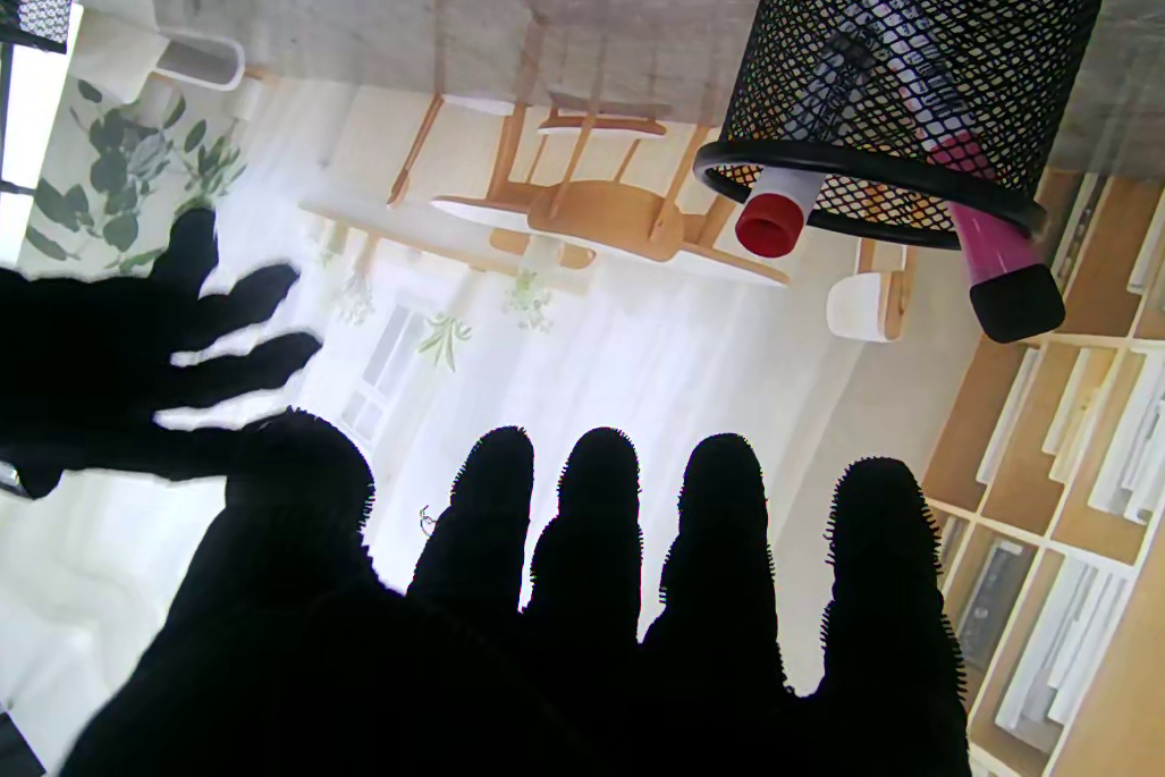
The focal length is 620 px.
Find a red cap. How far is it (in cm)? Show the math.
Pixel: (770, 222)
Endpoints: (755, 253), (784, 196)
Size in pixels = sqrt((784 - 755)**2 + (253 - 196)**2) = 64 px
Actual size ~ 1.4 cm
Distance = focal length * actual size / size in pixels = 620 * 1.4 / 64 = 13.6 cm
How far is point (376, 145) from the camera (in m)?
0.766
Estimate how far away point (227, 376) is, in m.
0.258
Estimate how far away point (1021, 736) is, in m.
0.342
